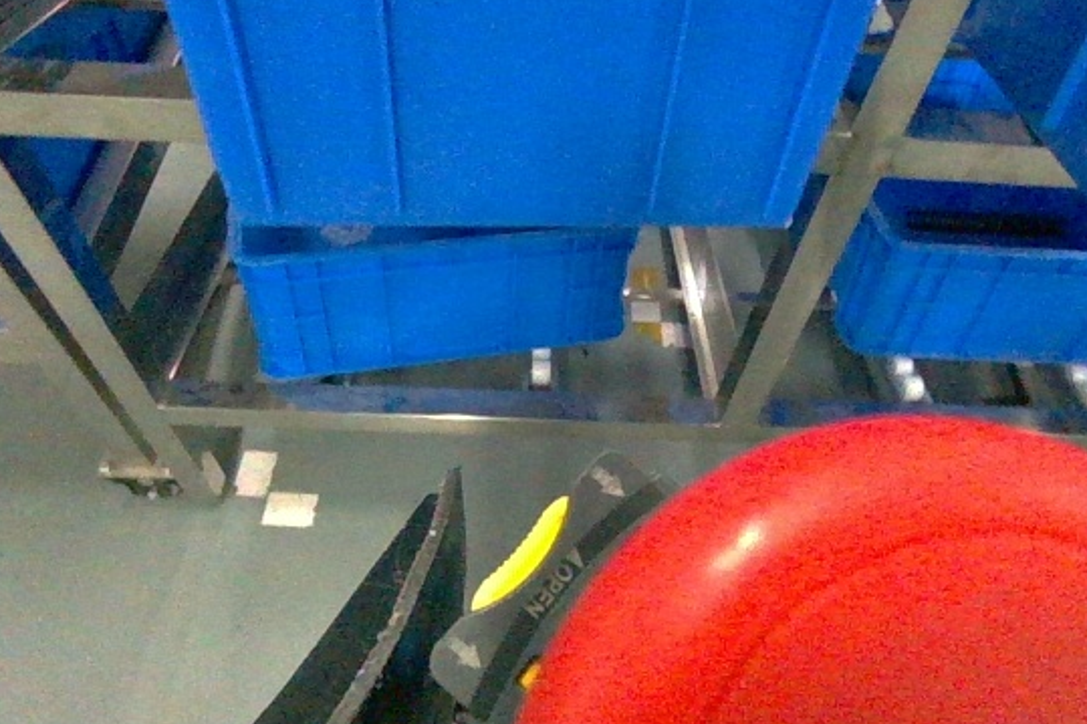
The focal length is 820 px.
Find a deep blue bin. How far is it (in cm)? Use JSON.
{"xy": [404, 297], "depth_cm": 85.2}
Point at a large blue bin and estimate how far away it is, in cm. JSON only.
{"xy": [434, 33], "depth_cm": 35.8}
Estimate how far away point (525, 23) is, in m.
0.36
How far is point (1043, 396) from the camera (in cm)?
111.2
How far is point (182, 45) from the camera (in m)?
0.36
